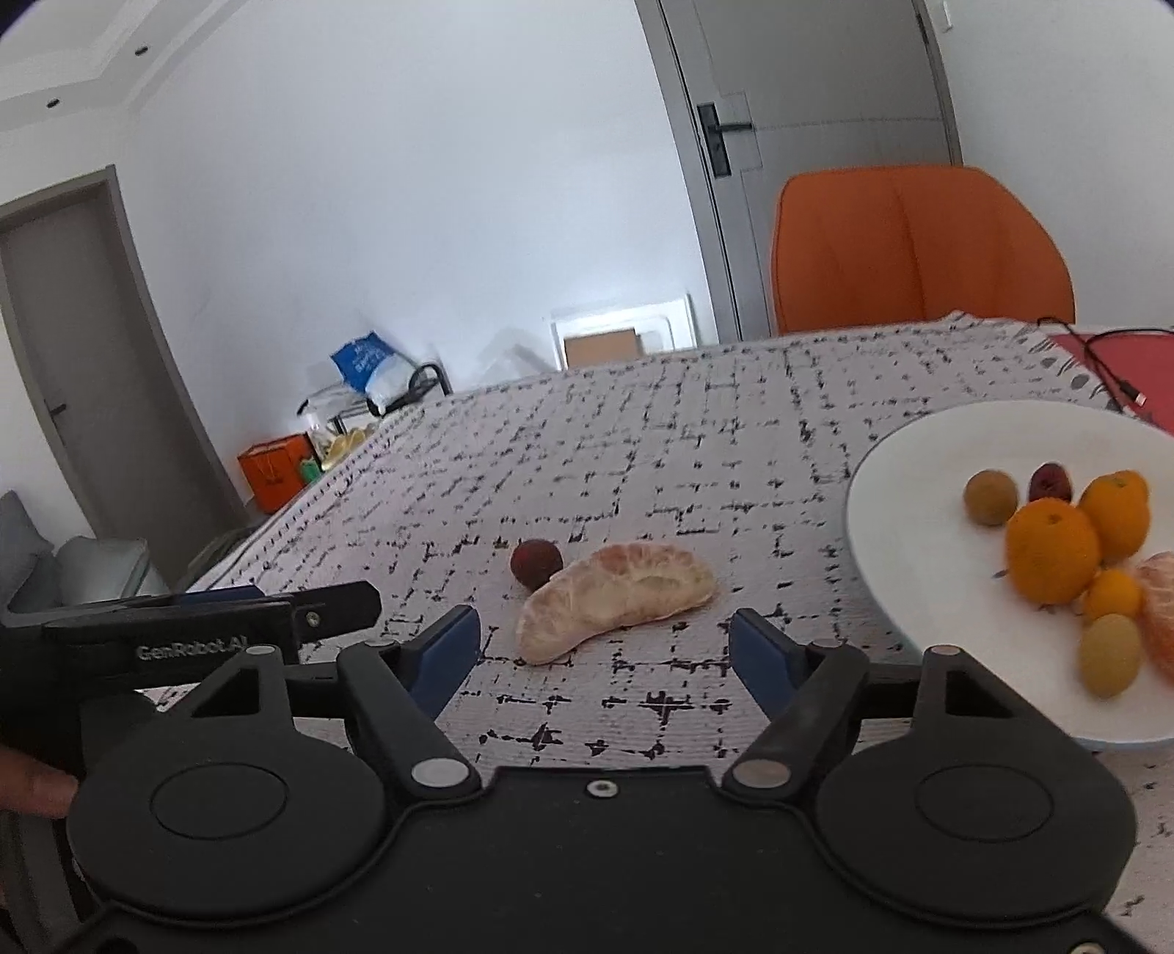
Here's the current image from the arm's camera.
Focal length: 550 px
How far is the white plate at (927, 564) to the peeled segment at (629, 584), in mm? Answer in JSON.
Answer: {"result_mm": 127}
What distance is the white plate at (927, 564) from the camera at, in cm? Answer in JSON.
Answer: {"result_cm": 19.4}
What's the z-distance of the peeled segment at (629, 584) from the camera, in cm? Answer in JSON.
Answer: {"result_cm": 23.2}
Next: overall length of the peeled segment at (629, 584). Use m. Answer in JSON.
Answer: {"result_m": 0.083}
